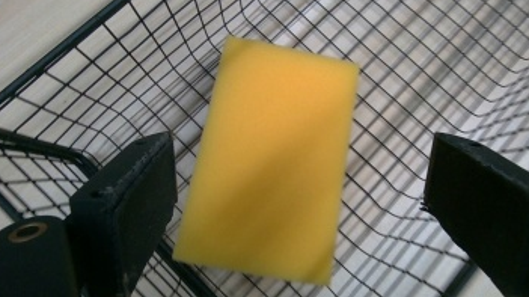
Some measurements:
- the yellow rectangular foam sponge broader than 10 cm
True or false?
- false
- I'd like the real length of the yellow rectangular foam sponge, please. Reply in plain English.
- At full length, the yellow rectangular foam sponge measures close to 10.4 cm.
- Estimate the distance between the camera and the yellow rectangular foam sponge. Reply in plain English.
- From the viewpoint of this photo, the yellow rectangular foam sponge is 14.7 cm away.
